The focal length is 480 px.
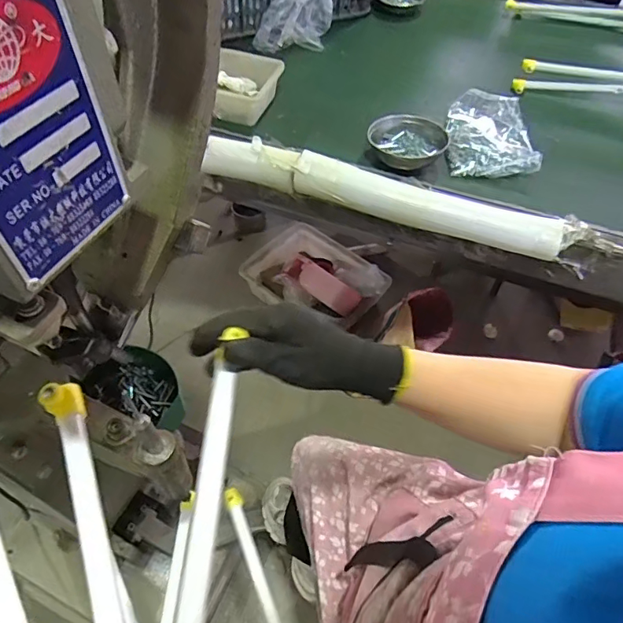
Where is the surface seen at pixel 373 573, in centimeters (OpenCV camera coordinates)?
(6.4, 27.3, 49.6)

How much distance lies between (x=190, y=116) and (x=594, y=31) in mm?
1643

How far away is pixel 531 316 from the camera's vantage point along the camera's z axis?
188.3 cm

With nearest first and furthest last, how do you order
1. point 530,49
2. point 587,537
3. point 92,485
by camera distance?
1. point 587,537
2. point 92,485
3. point 530,49

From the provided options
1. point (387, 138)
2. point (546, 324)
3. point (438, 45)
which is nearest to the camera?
point (387, 138)

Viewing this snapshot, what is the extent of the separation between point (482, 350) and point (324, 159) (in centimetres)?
122.0

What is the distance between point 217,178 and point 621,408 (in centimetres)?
82.5

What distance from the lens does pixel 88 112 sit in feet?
0.67

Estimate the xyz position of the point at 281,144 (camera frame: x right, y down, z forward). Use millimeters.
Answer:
(-60, -333, 947)

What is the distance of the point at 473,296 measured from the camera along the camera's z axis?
1.88m

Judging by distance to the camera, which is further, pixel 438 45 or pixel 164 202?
pixel 438 45

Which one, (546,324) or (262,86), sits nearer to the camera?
(262,86)

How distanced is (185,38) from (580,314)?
1968 millimetres

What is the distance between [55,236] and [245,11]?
123.2cm

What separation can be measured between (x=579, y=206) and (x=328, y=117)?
0.58 metres

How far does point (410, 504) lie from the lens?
57.2 centimetres

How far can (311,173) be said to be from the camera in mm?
888

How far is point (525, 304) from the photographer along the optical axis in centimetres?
187.8

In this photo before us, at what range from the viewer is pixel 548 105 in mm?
1167

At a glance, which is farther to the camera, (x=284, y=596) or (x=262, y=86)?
(x=284, y=596)

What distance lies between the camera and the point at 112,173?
229 mm

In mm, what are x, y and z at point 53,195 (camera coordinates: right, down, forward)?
(-110, -49, 203)

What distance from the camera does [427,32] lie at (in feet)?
4.42
